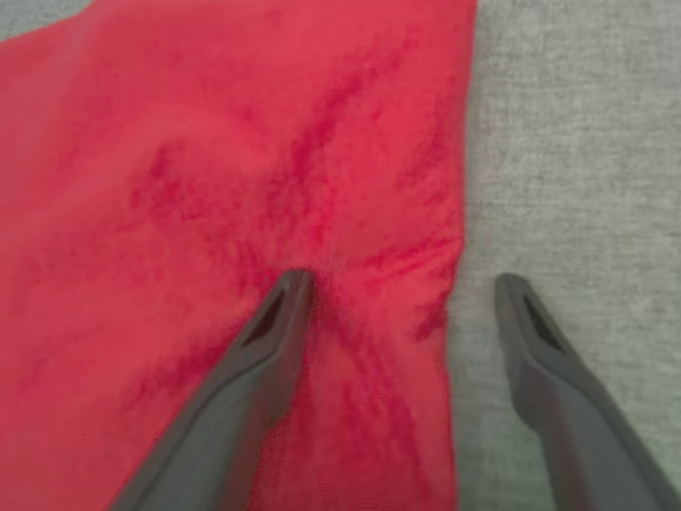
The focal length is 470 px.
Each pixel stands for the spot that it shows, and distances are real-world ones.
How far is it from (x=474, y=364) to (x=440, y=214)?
32 millimetres

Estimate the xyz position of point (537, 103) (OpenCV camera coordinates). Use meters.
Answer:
(0.044, -0.034, 0.100)

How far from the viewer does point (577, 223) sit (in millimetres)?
90

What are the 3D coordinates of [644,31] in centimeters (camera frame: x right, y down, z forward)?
(6.7, -5.0, 9.5)

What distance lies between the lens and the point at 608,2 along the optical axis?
3.92 inches

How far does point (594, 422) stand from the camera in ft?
0.210

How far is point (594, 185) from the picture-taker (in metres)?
0.091

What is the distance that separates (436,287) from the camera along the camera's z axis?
9.6 cm

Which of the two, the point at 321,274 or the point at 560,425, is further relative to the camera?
the point at 321,274

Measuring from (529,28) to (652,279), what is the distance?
0.212 ft

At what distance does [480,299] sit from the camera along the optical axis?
0.095 m

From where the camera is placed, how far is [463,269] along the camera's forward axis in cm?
9.8

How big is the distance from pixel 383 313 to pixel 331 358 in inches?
0.56

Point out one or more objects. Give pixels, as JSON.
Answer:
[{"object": "garment", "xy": [131, 254]}]

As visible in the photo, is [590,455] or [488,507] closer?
[590,455]

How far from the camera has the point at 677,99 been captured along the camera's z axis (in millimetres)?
89

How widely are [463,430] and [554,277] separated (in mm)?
36
